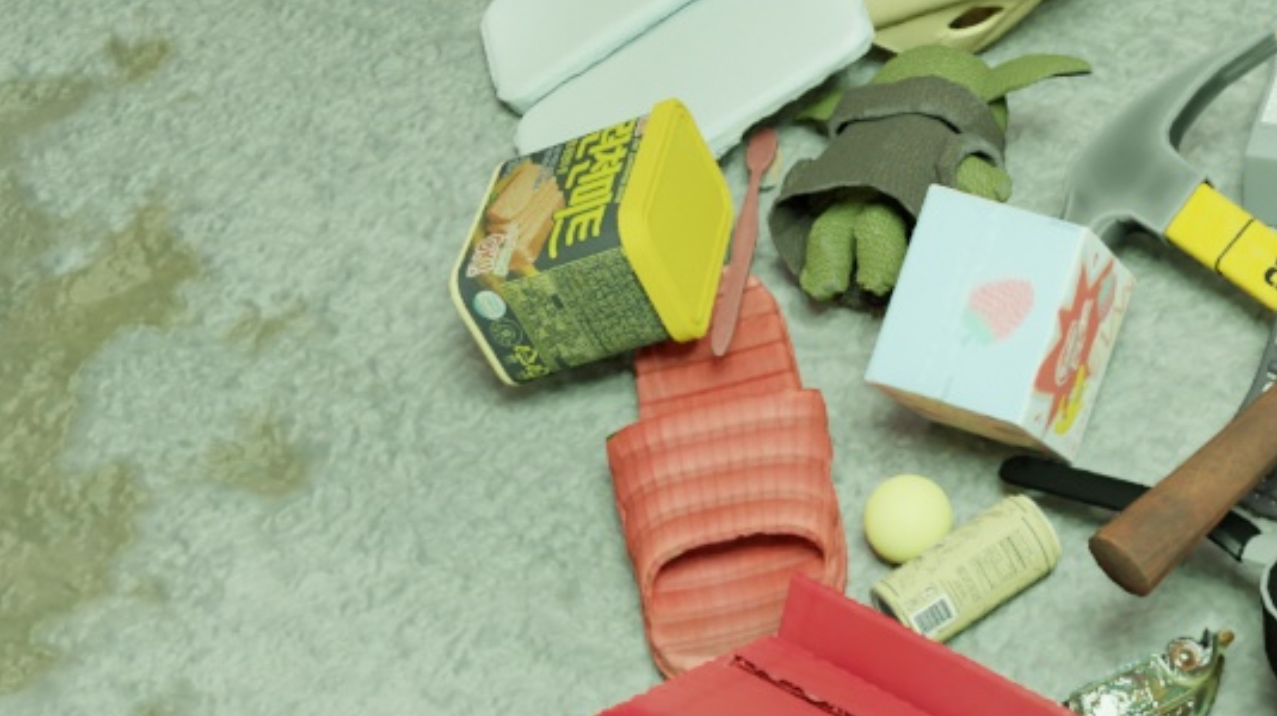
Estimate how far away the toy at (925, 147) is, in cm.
107.2
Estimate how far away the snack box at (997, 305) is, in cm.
98.1
